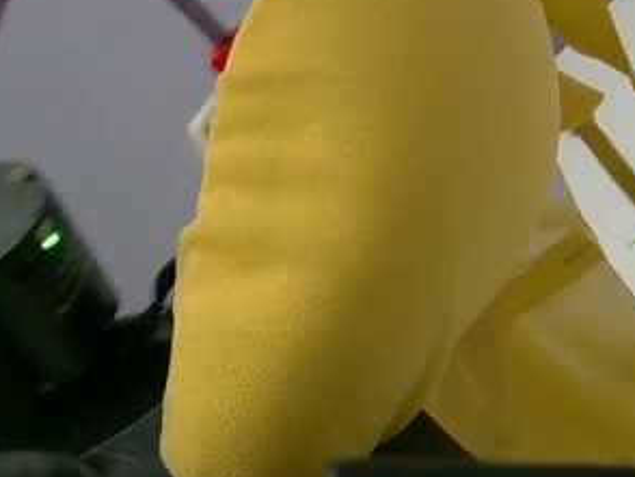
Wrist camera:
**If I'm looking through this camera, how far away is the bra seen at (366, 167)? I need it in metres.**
Somewhere near 0.084m.

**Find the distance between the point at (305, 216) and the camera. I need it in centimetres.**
The point at (305, 216) sits about 8.3cm away.

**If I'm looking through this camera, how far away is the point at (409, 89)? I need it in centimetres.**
Maybe 8.7cm.

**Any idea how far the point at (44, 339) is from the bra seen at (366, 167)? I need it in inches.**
It's about 7.5in.

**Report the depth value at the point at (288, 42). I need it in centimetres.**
About 8.9cm.

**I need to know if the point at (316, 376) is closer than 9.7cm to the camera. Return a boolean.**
true

